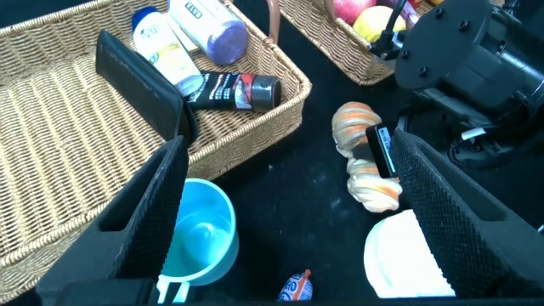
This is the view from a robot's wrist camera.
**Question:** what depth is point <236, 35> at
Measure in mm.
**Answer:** 364 millimeters

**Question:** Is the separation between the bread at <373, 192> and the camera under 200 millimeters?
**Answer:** No

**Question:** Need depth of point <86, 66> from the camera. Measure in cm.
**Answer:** 40.2 centimeters

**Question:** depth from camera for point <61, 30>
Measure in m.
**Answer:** 0.380 meters

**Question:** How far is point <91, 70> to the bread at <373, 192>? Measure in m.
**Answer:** 0.419 meters

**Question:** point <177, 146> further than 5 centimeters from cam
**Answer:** Yes

